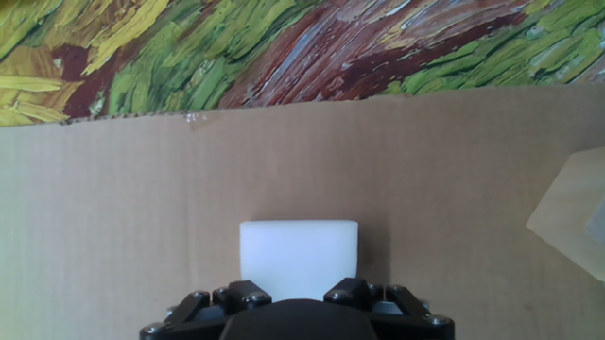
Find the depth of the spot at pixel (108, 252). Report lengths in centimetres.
Approximately 27.6 centimetres.
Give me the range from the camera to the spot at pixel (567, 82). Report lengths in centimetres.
Around 29.3 centimetres.
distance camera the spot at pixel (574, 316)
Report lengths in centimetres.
Its depth is about 27.4 centimetres.
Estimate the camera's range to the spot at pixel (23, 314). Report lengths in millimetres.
About 272 millimetres from the camera.
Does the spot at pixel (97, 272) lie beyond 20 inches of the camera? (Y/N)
N
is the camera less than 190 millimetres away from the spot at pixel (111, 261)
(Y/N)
N
